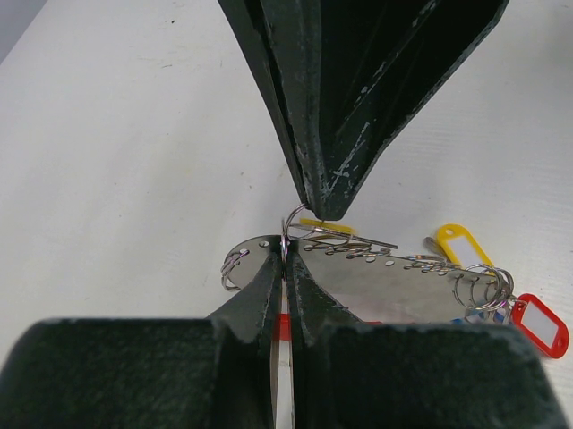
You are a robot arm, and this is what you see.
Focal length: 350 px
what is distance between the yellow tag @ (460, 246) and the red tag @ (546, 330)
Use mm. 65
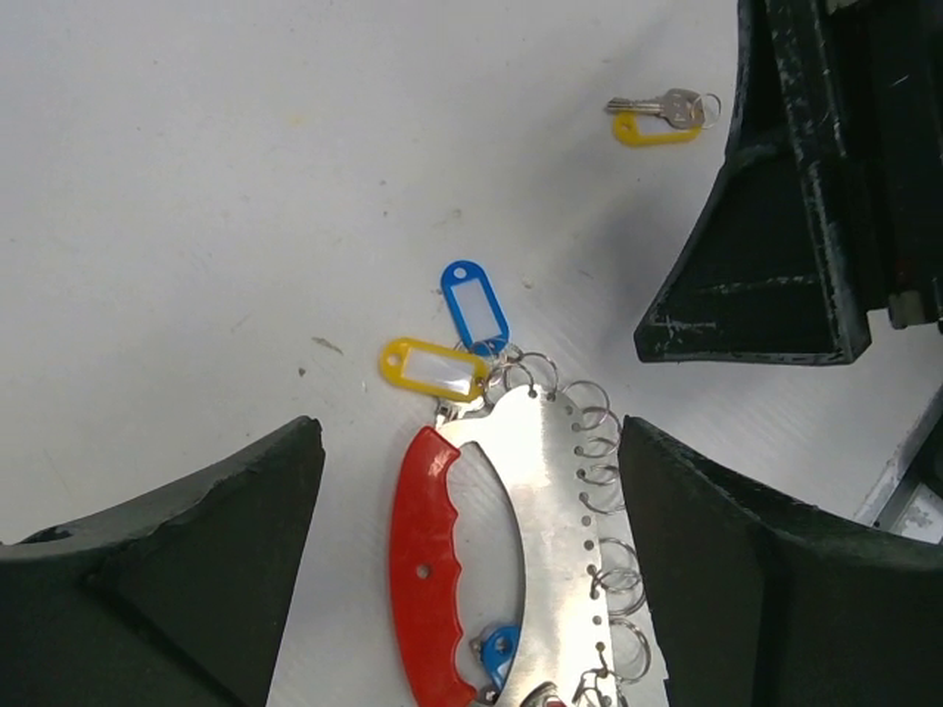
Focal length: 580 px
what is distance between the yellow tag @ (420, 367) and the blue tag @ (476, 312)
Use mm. 37
